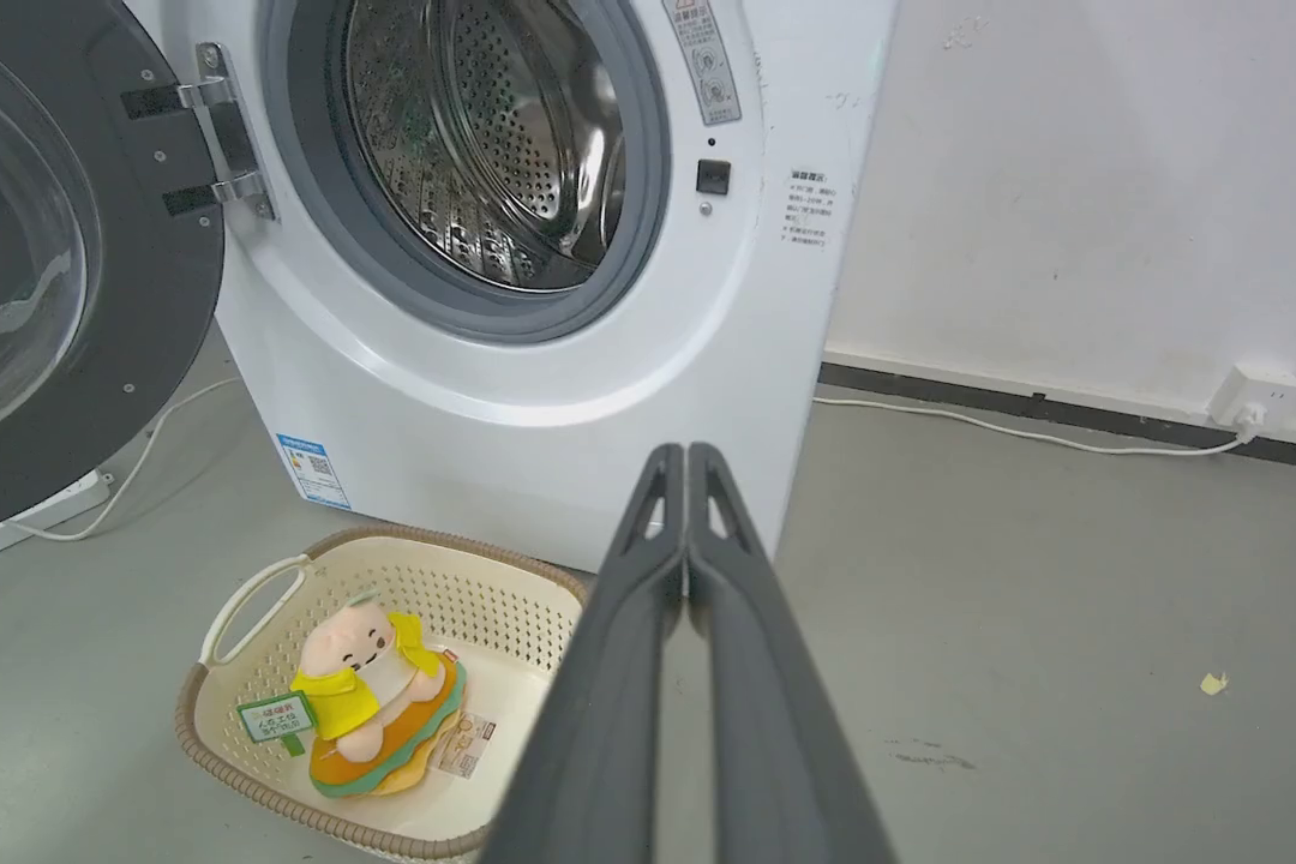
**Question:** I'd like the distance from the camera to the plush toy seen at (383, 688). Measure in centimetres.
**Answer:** That's 48.1 cm.

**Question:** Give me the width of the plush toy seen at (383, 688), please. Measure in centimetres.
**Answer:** roughly 13.5 cm

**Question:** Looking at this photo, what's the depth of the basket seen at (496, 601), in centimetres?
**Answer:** It's about 58.3 cm away.

